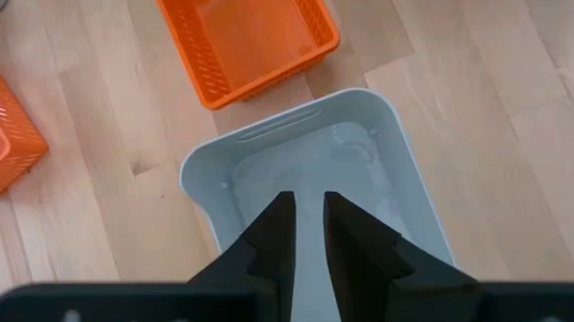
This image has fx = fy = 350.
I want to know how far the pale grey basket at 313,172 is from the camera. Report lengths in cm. 29.1 cm
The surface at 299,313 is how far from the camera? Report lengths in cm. 29.2 cm
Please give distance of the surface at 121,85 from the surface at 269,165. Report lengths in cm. 16.5 cm
